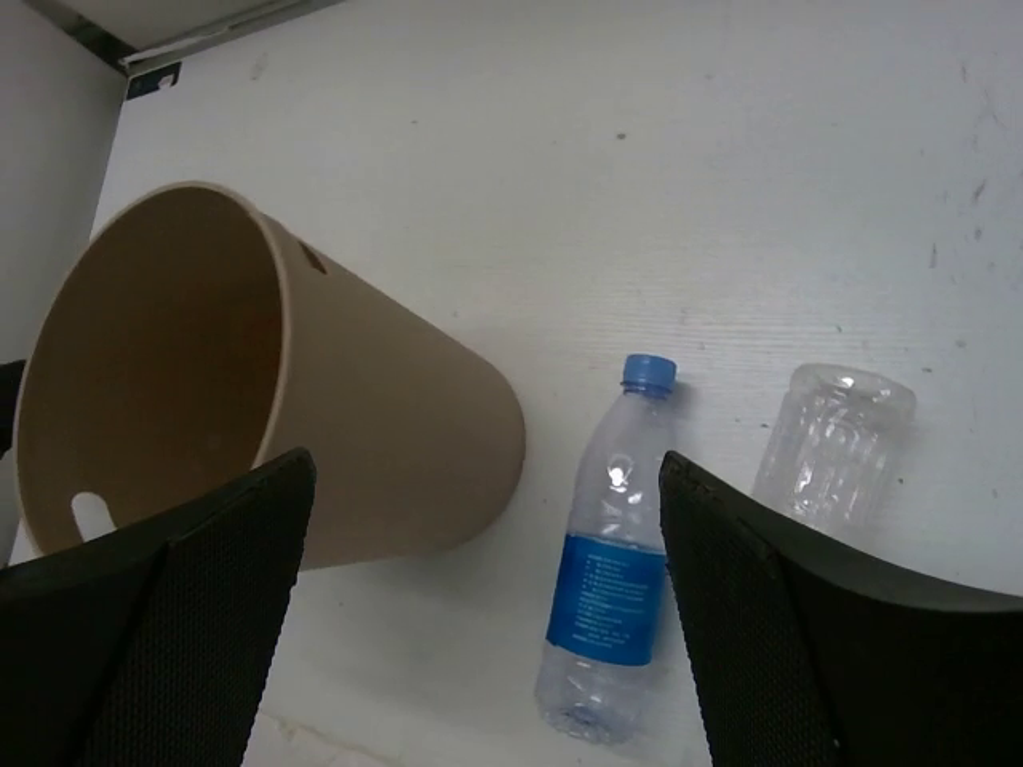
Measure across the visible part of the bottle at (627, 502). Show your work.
Real size ≈ 23.1 cm
Endpoints: (582, 737), (655, 357)
Apparent size = √((655 - 582)² + (737 - 357)²) = 387 px
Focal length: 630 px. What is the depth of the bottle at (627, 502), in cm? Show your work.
Distance from the camera = focal length × real size / apparent size = 630 × 23.1 / 387 = 37.6 cm
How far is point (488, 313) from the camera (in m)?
0.495
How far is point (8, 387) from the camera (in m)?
0.490
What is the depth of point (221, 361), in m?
0.400
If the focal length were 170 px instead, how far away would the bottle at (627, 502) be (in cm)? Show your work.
Distance from the camera = focal length × real size / apparent size = 170 × 23.1 / 387 = 10.1 cm
